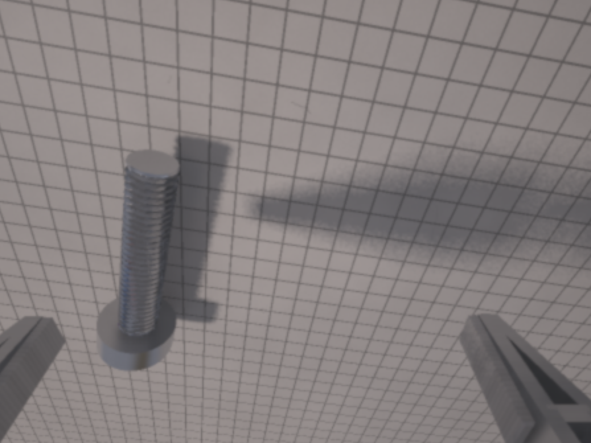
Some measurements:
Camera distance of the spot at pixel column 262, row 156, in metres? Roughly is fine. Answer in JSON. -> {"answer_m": 0.12}
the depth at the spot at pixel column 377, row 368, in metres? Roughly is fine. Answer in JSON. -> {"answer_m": 0.19}
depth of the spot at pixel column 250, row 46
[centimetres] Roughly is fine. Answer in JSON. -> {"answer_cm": 11}
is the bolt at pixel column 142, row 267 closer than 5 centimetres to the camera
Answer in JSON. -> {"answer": false}
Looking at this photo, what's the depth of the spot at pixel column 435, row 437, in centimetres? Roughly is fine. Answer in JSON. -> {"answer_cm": 22}
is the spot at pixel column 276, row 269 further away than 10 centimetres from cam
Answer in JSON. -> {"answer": true}
